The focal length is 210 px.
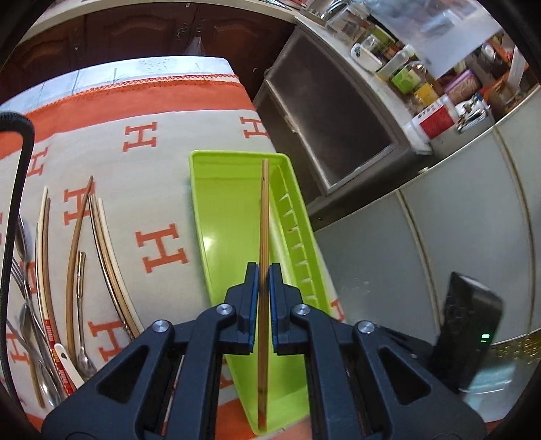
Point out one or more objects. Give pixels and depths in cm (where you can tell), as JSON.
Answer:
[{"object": "grey cabinet", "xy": [331, 135], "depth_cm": 60.0}, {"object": "lime green tray", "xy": [230, 216], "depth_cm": 23.7}, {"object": "brown bamboo chopstick", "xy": [263, 210]}]

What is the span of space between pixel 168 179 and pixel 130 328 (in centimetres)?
17.0

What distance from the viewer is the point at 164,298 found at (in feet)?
0.58

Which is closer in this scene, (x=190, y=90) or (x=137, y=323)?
(x=137, y=323)

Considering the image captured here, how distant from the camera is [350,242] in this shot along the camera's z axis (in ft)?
2.12

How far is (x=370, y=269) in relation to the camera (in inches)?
23.09

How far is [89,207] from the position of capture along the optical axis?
6.64 inches

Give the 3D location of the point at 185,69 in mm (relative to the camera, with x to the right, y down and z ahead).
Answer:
(-154, -274, 308)

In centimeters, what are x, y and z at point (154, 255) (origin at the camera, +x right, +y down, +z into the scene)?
(-11.4, 4.4, 18.7)

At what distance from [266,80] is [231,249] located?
80.3cm

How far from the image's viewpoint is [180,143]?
24.6 cm

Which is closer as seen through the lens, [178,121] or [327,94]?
[178,121]

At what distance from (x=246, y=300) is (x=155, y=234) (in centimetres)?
15.3

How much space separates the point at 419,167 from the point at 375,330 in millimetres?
579

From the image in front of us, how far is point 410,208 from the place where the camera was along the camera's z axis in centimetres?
44.9

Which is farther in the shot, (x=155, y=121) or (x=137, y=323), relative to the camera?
(x=155, y=121)

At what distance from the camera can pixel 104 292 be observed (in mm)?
149

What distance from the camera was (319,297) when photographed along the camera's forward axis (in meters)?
0.21
